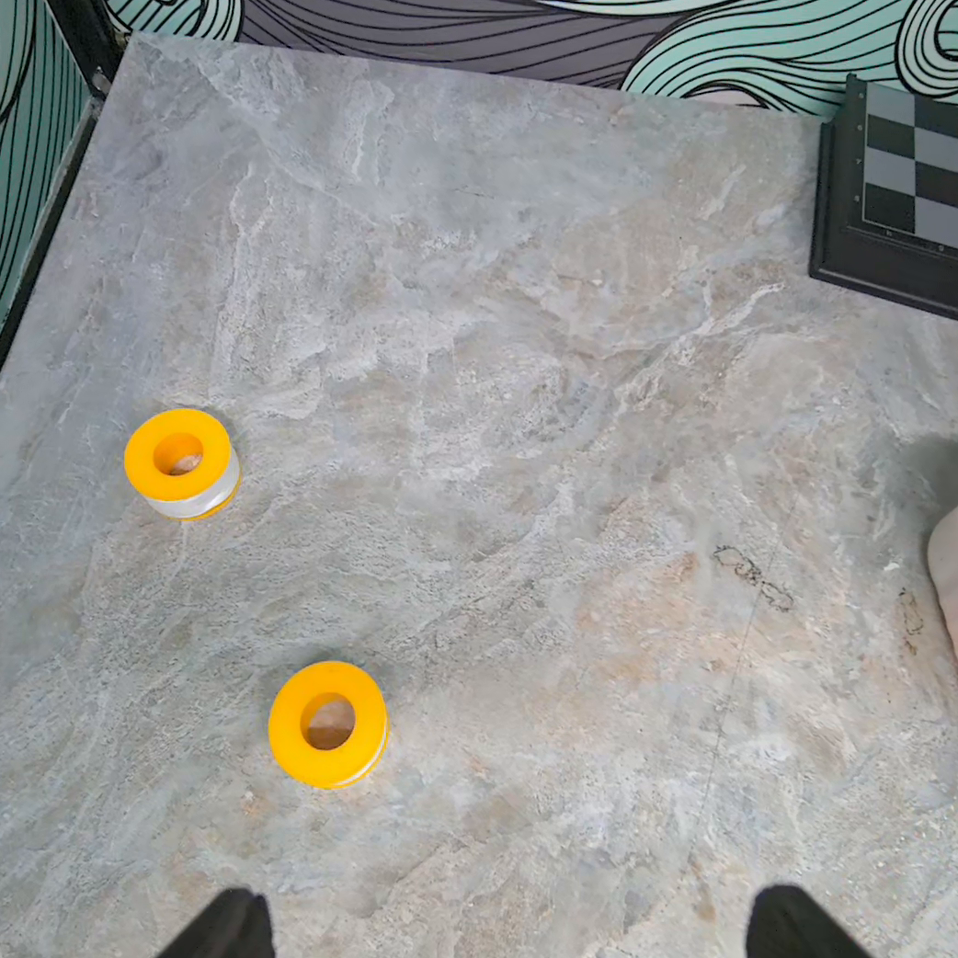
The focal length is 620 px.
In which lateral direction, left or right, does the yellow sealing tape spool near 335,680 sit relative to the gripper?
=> Left.
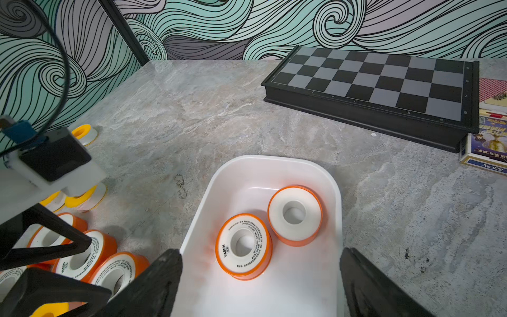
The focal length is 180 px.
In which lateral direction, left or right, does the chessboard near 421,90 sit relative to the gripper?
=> Right.
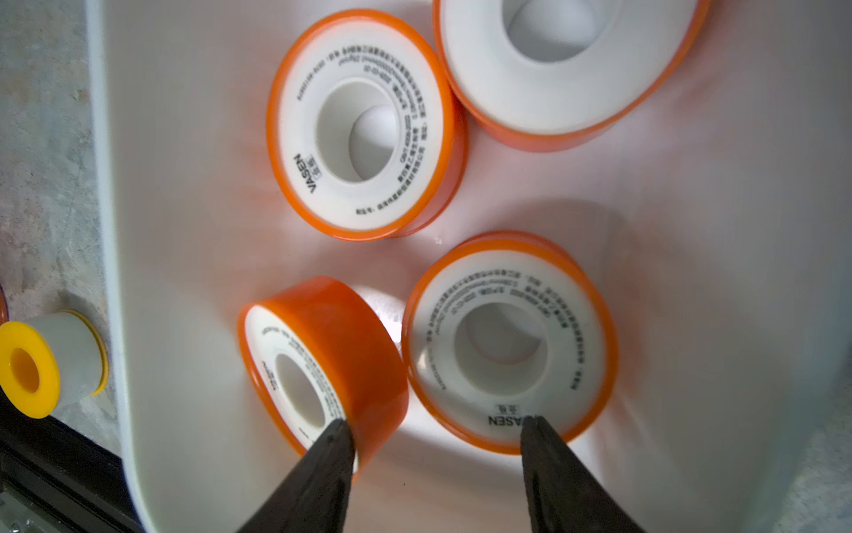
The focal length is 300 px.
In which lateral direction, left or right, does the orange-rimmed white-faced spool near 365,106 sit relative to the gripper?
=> Left.
